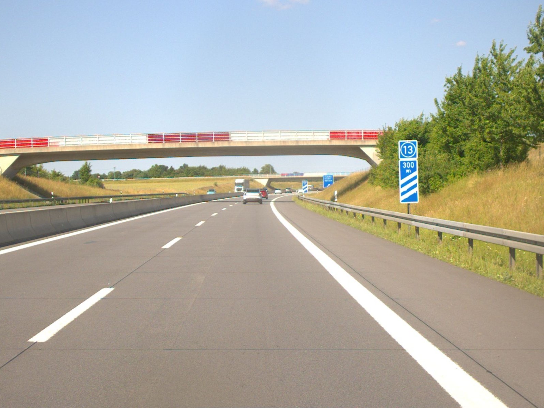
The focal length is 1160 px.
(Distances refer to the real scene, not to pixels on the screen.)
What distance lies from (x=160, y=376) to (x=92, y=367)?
2.47 feet

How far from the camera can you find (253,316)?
13636 millimetres

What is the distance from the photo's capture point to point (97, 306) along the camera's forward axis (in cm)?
1476

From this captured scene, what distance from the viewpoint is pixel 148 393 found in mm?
8620

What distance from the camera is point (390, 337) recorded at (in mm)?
11906

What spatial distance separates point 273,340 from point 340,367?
1.88 m

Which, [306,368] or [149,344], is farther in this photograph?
[149,344]

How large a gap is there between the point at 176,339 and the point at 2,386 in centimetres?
296

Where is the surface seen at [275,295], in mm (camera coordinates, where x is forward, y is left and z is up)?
(16191, -54, -1269)

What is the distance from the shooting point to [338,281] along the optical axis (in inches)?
738

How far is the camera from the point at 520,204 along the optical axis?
42033 mm

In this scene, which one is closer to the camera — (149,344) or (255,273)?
(149,344)

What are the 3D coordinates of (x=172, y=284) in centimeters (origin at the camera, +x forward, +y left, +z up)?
(1804, 154, -124)

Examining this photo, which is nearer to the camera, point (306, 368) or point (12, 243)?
point (306, 368)

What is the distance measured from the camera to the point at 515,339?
11.8 metres

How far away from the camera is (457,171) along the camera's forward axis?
219 ft

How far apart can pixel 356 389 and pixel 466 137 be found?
59645 mm

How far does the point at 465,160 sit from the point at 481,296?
51.4 metres

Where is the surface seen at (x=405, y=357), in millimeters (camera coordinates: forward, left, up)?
(10361, -1184, -1356)

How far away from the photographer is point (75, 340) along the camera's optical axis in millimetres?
11393

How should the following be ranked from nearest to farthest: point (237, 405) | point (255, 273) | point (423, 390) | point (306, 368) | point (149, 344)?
point (237, 405)
point (423, 390)
point (306, 368)
point (149, 344)
point (255, 273)

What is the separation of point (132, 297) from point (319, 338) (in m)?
4.74

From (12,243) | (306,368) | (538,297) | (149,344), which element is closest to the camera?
(306,368)
